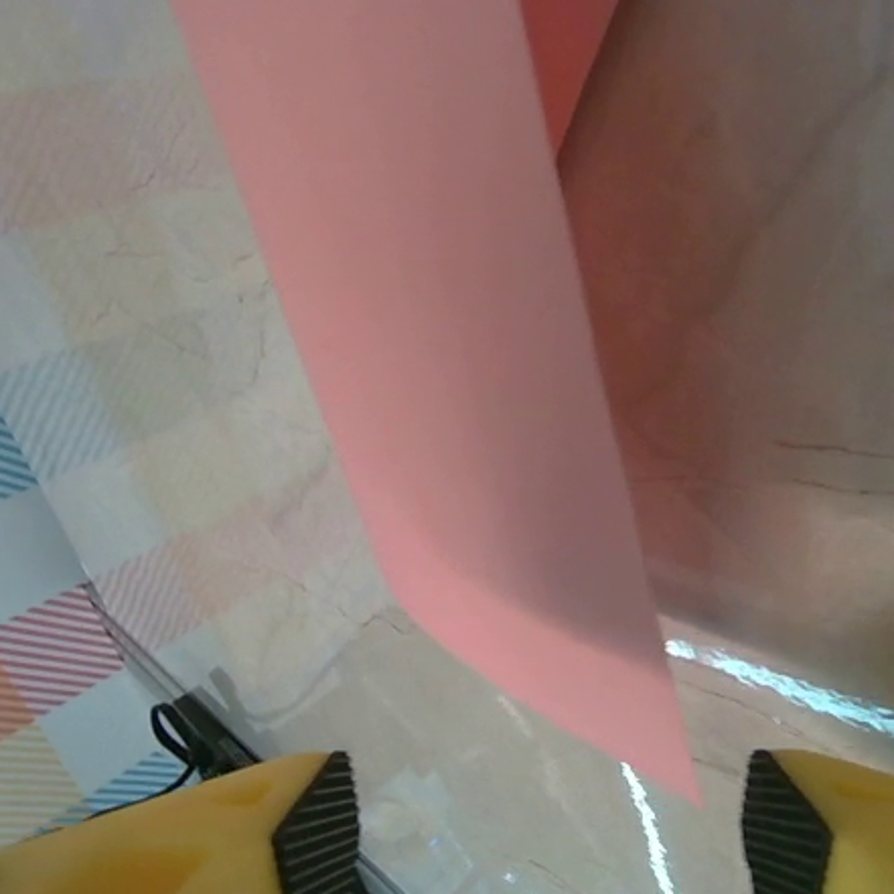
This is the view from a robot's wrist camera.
From the wrist camera's point of view, how high or low is the paper at (434, 345) relative to the gripper's aim? Answer in a sentence.
Answer: Go 39mm up.
What distance separates the paper at (434, 345) from the camera? Tell me briefly.
Answer: Roughly 119mm.
left/right distance from the fingertips to the paper at (434, 345)
Tell me briefly.
Answer: 17mm to the left, approximately.
